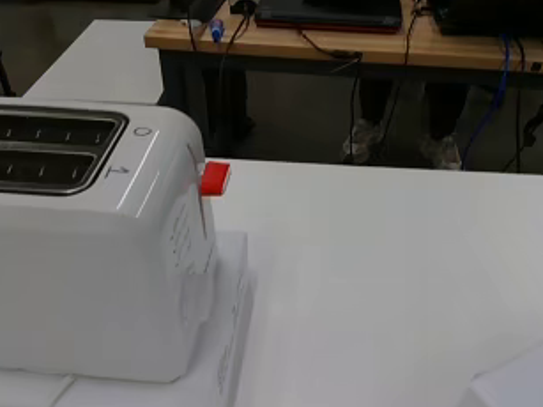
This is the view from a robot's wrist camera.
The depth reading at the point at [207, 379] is 454 mm.
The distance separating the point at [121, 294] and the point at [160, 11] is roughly 838 mm.
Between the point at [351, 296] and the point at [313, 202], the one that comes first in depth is the point at [351, 296].
